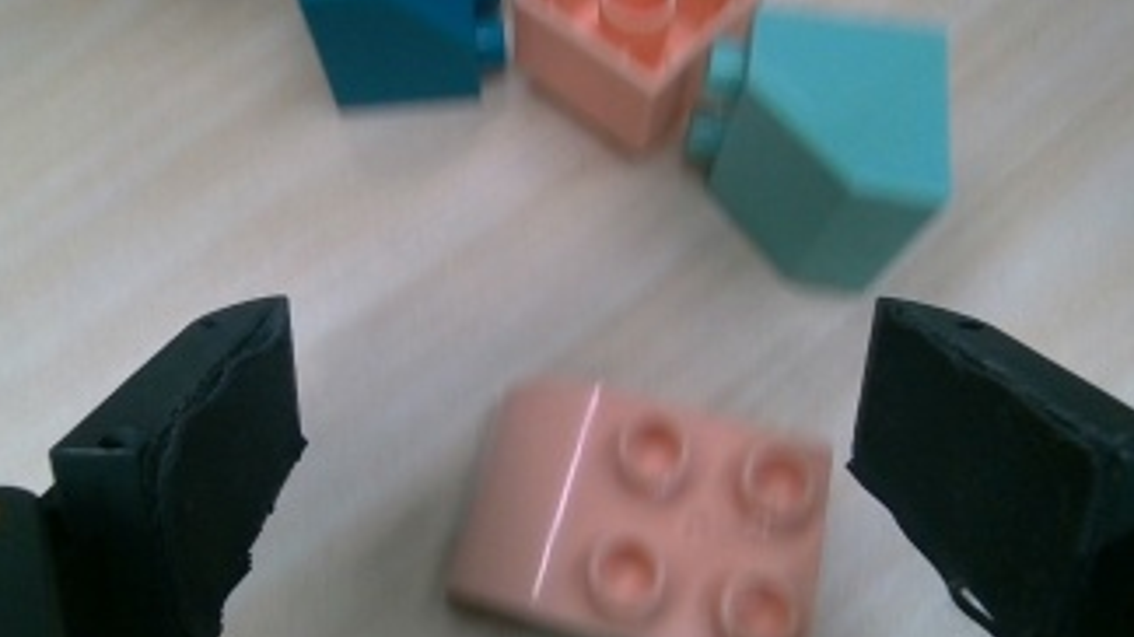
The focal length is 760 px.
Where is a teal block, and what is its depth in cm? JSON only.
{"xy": [827, 180], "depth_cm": 10.9}
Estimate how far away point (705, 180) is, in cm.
14.3
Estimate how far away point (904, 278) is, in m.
0.134
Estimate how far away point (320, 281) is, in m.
0.138
